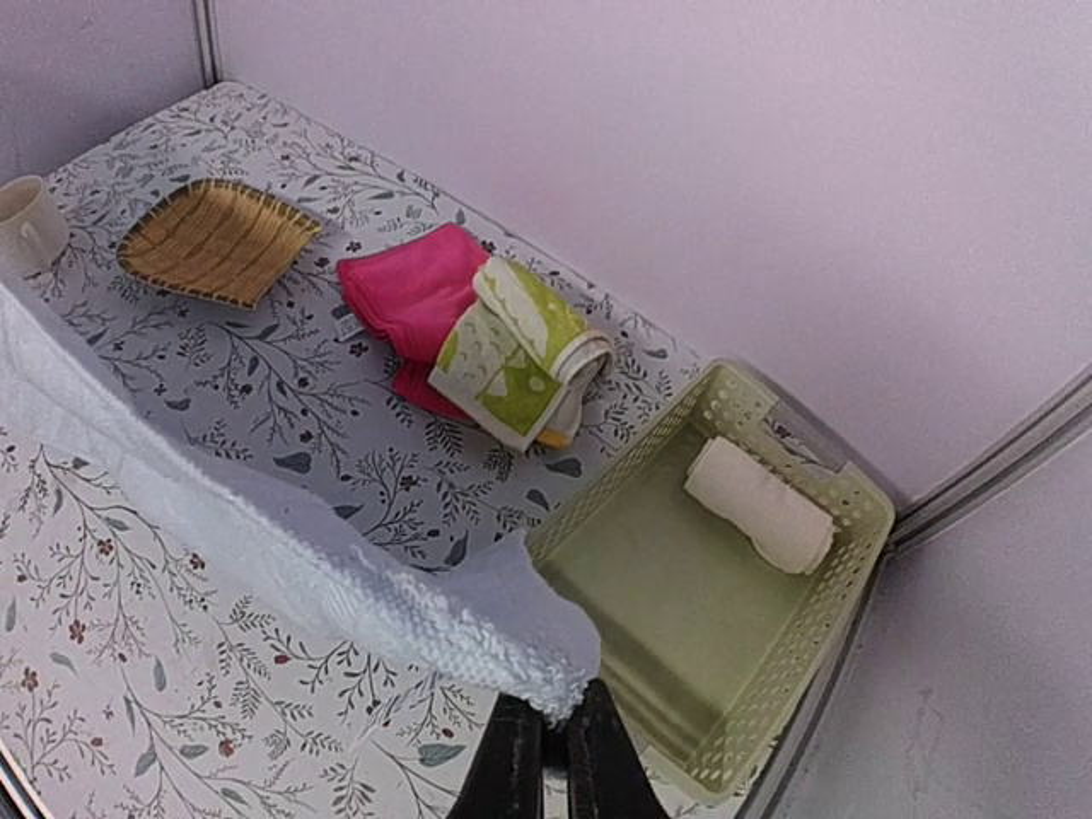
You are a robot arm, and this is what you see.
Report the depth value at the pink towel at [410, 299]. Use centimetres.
52.6 cm.
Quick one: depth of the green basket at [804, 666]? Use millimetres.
346 mm.
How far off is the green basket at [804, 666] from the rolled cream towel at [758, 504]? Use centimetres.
13.9 cm.
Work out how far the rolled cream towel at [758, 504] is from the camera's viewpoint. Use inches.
17.4 in.
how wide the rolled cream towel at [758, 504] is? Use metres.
0.055 m.
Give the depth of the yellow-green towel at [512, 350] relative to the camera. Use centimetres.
49.3 cm.
